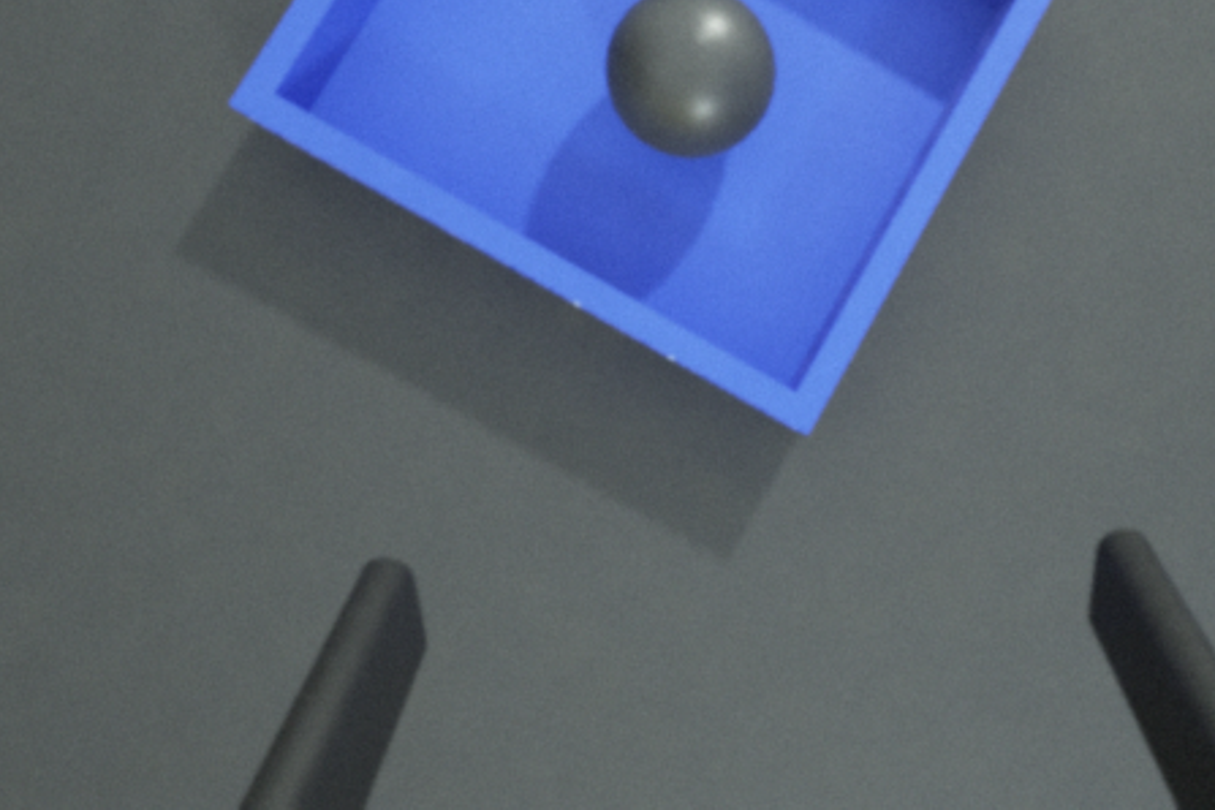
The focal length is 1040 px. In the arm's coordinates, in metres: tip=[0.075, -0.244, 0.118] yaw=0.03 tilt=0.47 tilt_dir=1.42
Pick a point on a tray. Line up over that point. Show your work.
Tray: at (528, 134)
Spot straight below the gripper: (696, 463)
Offset right in the image ≈ -0.042 m
Offset up in the image ≈ 0.089 m
Image right, in the arm's axes = (cos(yaw), sin(yaw)) = (cos(0.03), sin(0.03)) = (1.000, 0.030)
Image up, in the arm's axes = (-sin(yaw), cos(yaw)) = (-0.030, 1.000)
Move = offset right · image right + offset up · image up = -0.042 · (1.000, 0.030) + 0.089 · (-0.030, 1.000) = (-0.045, 0.088) m
Goal = tip + move = (0.075, -0.244) + (-0.045, 0.088) = (0.030, -0.156) m
Distance to move = √((-0.045)² + 0.088²) = 0.099 m
Lined up before moving (within 0.02 m)? 0.099 ≥ 0.02, so no
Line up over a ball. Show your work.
Ball: at (691, 69)
Spot straight below the gripper: (696, 463)
Offset right in the image ≈ 0.000 m
Offset up in the image ≈ 0.094 m
Image right, in the arm's axes = (cos(yaw), sin(yaw)) = (cos(0.03), sin(0.03)) = (1.000, 0.030)
Image up, in the arm's axes = (-sin(yaw), cos(yaw)) = (-0.030, 1.000)
Move = offset right · image right + offset up · image up = 0.000 · (1.000, 0.030) + 0.094 · (-0.030, 1.000) = (-0.003, 0.094) m
Goal = tip + move = (0.075, -0.244) + (-0.003, 0.094) = (0.072, -0.150) m
Distance to move = √((-0.003)² + 0.094²) = 0.094 m
Lined up before moving (within 0.02 m)? 0.094 ≥ 0.02, so no
